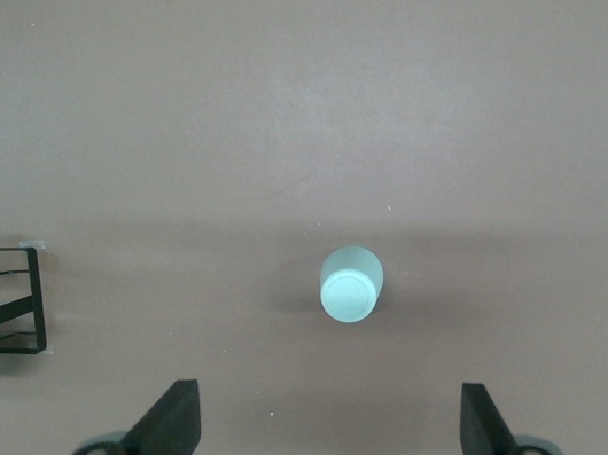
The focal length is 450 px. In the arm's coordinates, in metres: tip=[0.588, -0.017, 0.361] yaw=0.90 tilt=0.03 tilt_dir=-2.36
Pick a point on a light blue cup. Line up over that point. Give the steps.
Light blue cup: at (352, 275)
Going straight down, the gripper lands at: (360, 249)
Gap right in the image ≈ -0.006 m
Gap up in the image ≈ -0.016 m
Image right, in the arm's axes = (cos(yaw), sin(yaw)) = (cos(0.90), sin(0.90)) = (0.622, 0.783)
Image up, in the arm's axes = (-sin(yaw), cos(yaw)) = (-0.783, 0.622)
Move = gap right · image right + gap up · image up = -0.006 · (0.622, 0.783) + (-0.016) · (-0.783, 0.622) = (0.009, -0.015) m
Target = tip + move = (0.588, -0.017) + (0.009, -0.015) = (0.597, -0.032) m
Length of the move = √(0.009² + (-0.015)²) = 0.017 m
Lined up to begin with (within 0.02 m)? 0.017 < 0.02, so yes
